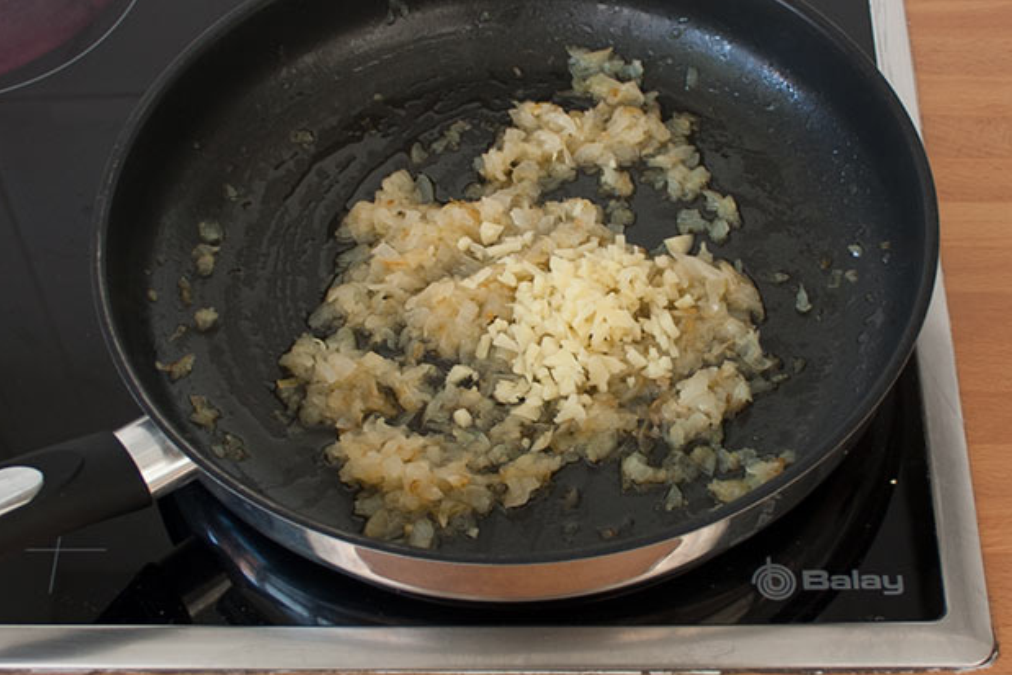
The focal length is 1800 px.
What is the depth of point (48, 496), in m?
0.481
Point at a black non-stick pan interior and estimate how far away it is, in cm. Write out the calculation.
Pixel: (473, 61)
Edge pixels: (113, 205), (924, 178)
Size in the image = √((924 − 113)² + (205 − 178)²) = 811 px
True size ≈ 26.5 cm
Distance = focal length × true size ÷ size in the image = 1800 × 26.5 ÷ 811 = 58.8 cm
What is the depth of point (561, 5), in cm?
62.4
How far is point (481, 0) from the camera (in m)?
0.625
